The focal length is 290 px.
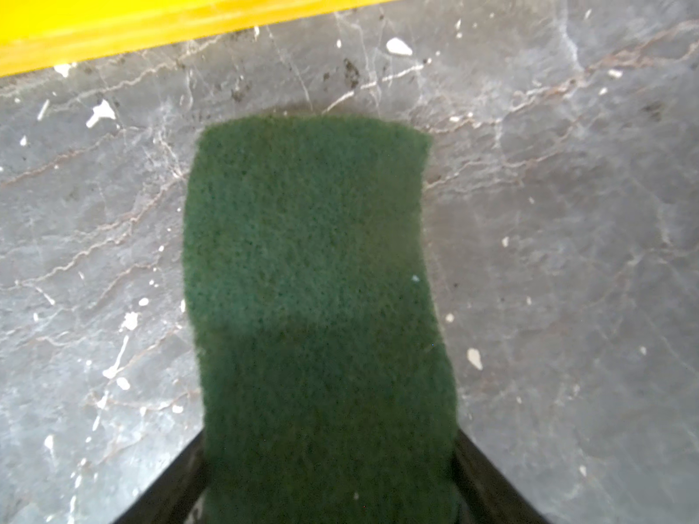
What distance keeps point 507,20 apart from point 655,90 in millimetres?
55

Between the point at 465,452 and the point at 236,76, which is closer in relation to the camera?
the point at 465,452

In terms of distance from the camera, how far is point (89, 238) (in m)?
0.101

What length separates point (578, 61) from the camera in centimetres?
10.8

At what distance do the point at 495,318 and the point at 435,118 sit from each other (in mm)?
68

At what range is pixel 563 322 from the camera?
102 millimetres

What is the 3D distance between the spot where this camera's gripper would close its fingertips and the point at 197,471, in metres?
0.039

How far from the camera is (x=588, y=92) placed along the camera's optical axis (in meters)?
0.107

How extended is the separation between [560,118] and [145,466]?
18.2 centimetres

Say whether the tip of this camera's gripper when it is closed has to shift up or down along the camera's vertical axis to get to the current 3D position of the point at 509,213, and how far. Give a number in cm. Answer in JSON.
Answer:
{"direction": "up", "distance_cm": 6.6}

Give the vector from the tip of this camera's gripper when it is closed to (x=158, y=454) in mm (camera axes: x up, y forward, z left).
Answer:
(-11, 3, 58)

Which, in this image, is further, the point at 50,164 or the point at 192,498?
the point at 50,164

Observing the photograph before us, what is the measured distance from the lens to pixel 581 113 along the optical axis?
0.107m

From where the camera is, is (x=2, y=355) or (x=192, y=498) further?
(x=2, y=355)

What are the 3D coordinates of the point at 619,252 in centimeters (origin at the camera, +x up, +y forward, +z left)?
(0.3, 10.4, -9.0)

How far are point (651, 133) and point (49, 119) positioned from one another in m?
0.214

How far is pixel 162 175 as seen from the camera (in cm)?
10.2

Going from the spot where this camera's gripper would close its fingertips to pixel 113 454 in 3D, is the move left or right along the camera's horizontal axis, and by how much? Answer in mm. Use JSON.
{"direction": "left", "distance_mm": 75}

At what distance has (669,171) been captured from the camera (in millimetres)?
106

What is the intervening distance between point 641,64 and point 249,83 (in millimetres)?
137

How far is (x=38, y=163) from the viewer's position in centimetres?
10.2

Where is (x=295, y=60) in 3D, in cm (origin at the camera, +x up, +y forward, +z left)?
(6.8, 10.6, 2.0)

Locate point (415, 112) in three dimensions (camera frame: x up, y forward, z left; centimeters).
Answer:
(5.0, 10.6, -2.3)

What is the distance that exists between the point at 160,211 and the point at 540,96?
139 millimetres

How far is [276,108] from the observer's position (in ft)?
0.343
